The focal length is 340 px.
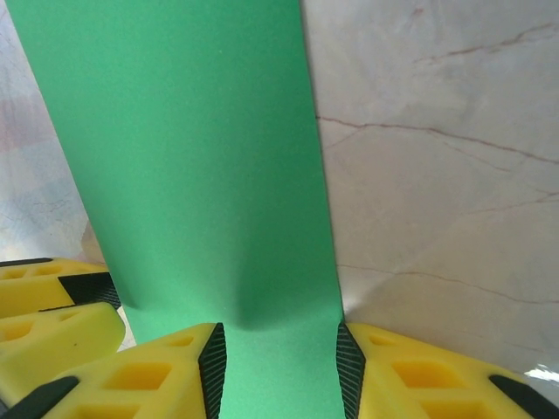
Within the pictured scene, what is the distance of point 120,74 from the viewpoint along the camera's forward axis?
0.300 ft

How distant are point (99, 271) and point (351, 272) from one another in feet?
0.370

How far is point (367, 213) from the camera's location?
0.239ft

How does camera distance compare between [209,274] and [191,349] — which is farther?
[209,274]

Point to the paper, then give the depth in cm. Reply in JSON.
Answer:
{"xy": [193, 131], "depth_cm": 8.6}

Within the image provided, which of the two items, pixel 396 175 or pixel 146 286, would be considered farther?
pixel 146 286

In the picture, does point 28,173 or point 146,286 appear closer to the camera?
point 146,286

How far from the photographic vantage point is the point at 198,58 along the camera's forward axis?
0.250 feet

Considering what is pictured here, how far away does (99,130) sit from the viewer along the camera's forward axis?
0.105m

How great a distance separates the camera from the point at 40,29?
0.100 metres

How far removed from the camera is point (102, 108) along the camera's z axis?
101mm

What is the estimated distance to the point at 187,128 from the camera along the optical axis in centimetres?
8.7

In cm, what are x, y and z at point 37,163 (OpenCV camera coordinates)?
(-9.8, -1.9, 14.0)

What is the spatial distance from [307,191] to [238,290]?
4.2 centimetres

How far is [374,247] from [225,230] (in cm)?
4.0

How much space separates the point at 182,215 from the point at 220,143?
28mm

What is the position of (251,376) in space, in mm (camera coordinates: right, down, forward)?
(-9, 58, 120)

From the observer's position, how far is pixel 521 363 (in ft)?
0.230
